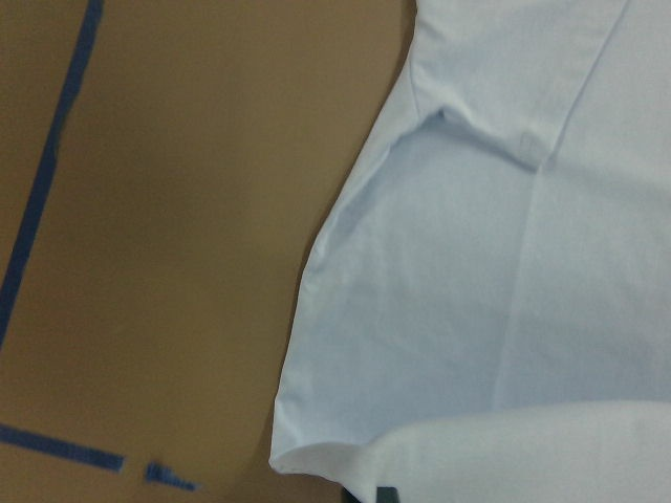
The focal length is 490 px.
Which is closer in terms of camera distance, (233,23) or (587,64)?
(233,23)

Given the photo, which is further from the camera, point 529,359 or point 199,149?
point 529,359

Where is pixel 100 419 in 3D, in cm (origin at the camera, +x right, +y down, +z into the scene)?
(-14.4, 10.1, 29.7)

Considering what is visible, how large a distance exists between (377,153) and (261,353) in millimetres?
148

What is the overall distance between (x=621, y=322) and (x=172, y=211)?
0.997ft

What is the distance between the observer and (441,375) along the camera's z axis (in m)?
0.318

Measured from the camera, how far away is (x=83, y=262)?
29.6cm

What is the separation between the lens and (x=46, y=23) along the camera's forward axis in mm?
294

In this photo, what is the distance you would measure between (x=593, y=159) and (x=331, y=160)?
0.579 ft

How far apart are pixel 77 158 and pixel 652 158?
37.4cm

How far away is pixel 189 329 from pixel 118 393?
0.057m

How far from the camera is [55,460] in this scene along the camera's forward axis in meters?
0.294

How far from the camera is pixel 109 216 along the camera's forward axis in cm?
29.8

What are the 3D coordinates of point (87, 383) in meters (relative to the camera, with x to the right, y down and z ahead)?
(-0.151, 0.078, 0.296)

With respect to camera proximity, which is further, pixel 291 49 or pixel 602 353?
pixel 602 353

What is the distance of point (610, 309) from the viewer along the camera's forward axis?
0.328 meters

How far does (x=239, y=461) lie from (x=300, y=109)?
0.738ft

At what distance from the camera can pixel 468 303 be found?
0.320m

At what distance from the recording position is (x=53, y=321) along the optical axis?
0.294 m

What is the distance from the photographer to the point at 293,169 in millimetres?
309

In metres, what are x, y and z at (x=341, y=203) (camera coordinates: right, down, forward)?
(0.003, -0.032, 0.313)
